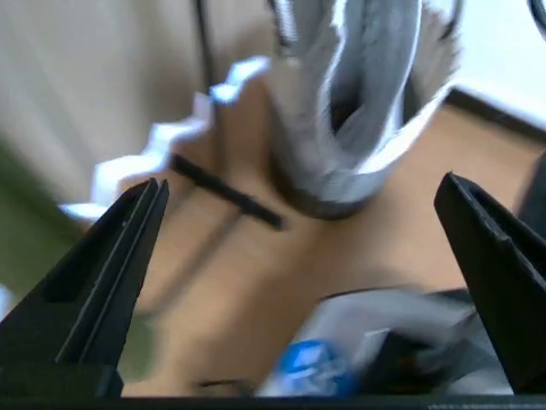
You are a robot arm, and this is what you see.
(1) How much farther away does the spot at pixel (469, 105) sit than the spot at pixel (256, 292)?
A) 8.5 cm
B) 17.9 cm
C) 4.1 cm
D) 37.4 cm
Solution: D
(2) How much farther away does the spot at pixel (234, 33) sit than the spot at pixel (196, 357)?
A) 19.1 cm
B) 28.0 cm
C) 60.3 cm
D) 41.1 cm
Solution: A
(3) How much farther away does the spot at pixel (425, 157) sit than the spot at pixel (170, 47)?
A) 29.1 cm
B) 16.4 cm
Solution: A
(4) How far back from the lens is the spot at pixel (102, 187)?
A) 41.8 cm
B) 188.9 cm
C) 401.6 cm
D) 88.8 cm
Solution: D
